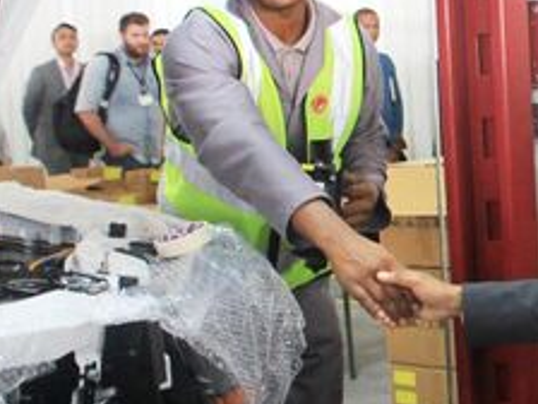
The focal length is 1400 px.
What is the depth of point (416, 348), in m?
5.070
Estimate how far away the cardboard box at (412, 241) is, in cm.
562.1
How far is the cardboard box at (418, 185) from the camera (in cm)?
560.9
